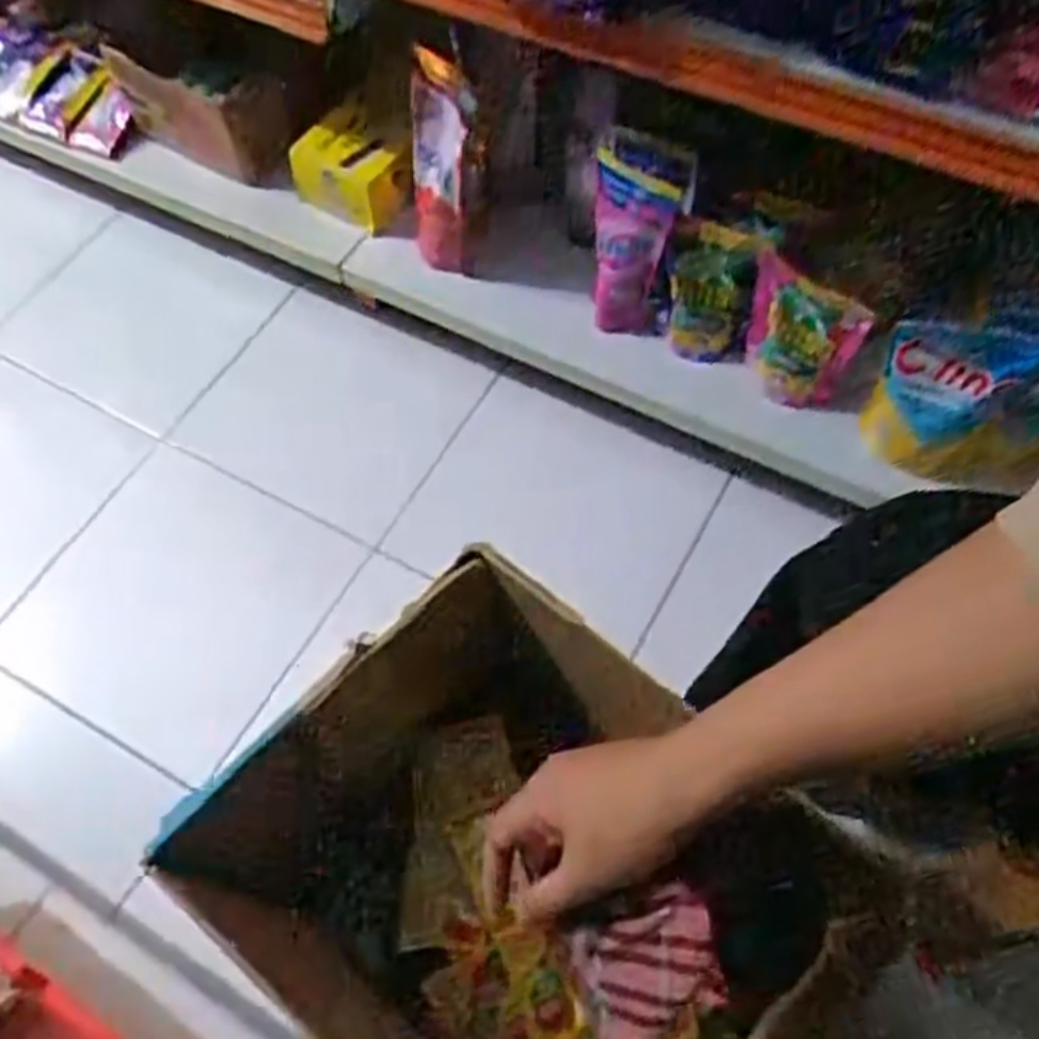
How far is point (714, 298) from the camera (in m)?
0.926
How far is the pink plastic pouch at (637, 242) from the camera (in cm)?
94.2
